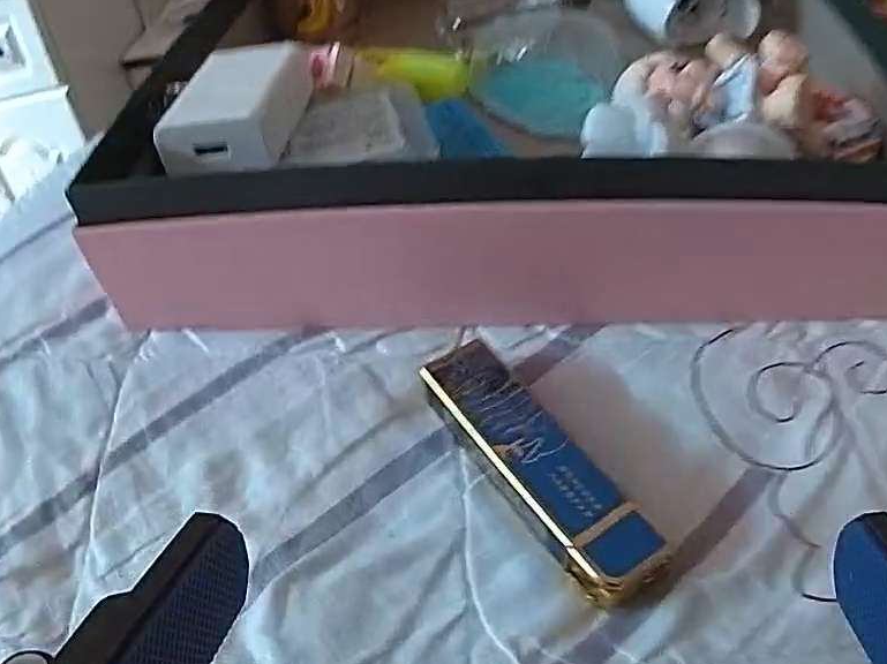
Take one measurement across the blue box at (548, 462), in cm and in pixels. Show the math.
True span ≈ 2.1 cm
Endpoints: (507, 499), (573, 441)
Apparent span = sqrt((573 - 507)^2 + (499 - 441)^2) = 88 px
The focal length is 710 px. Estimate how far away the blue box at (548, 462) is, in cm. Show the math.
Depth = focal length * true span / apparent span = 710 * 2.1 / 88 = 16.9 cm
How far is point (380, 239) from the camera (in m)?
0.184
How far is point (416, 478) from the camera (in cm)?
17.5
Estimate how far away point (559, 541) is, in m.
0.152
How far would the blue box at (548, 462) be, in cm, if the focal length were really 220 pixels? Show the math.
Depth = focal length * true span / apparent span = 220 * 2.1 / 88 = 5.2 cm
